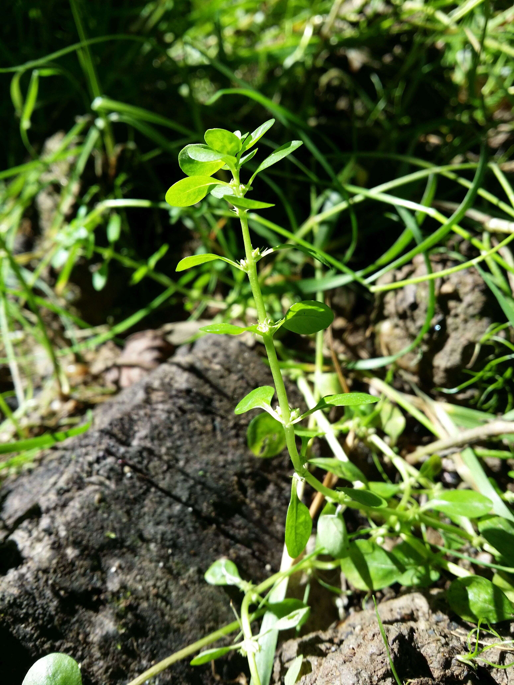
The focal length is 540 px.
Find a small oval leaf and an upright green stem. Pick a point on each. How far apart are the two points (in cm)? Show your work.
Small oval leaf: pixel (297, 525), depth ≈ 10.6 cm
Upright green stem: pixel (269, 345), depth ≈ 10.2 cm
Gap across the image ≈ 3.6 cm
Depth gap = 10.6 − 10.2 = 0.4 cm
Total distance = √(gap across the image² + depth gap²) = √(3.6² + 0.4²) = 3.6 cm
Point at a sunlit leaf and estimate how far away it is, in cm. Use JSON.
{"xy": [342, 401], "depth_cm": 10.1}
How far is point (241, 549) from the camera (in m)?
0.144
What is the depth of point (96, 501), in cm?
14.0
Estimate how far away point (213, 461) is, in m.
0.154
